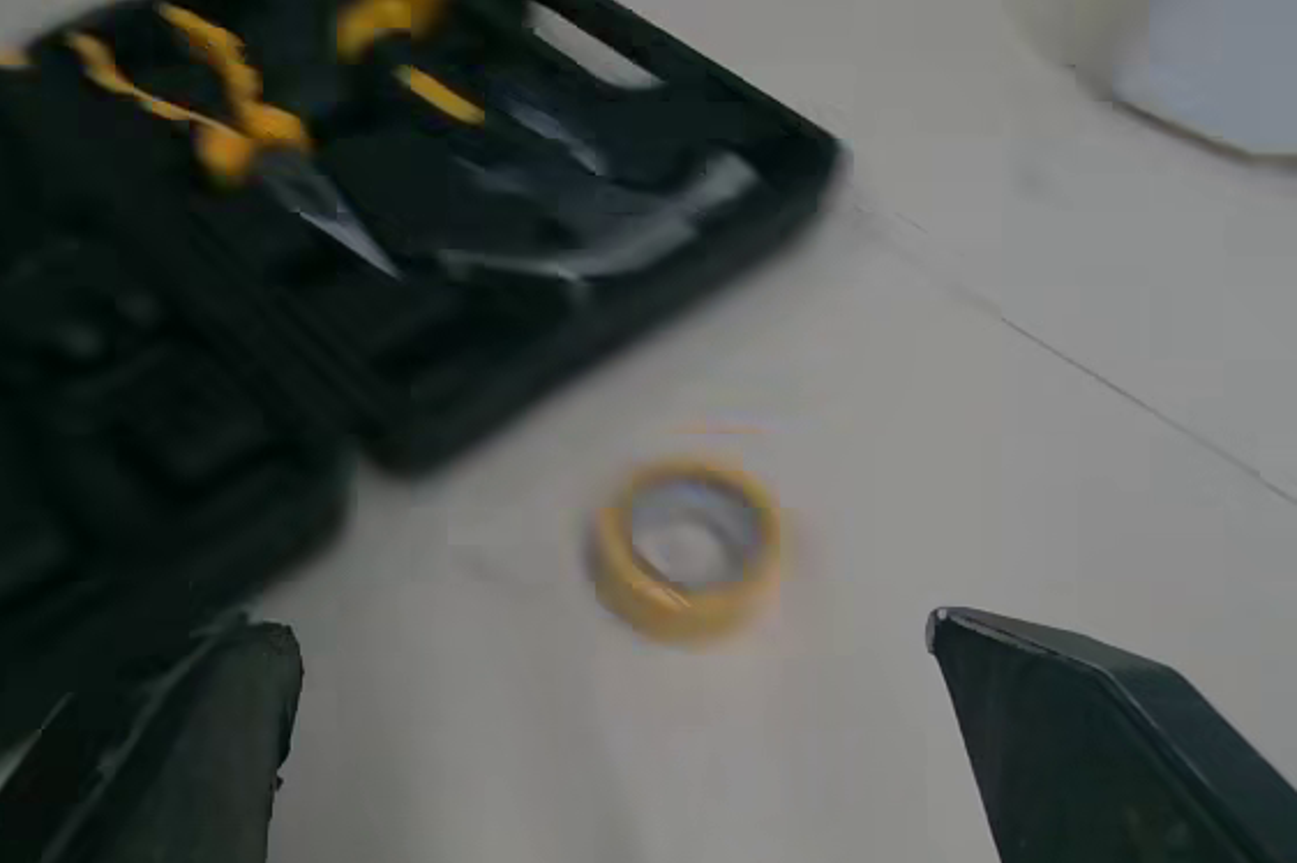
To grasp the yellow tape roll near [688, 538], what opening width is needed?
Around 4.7 centimeters, I'd say.

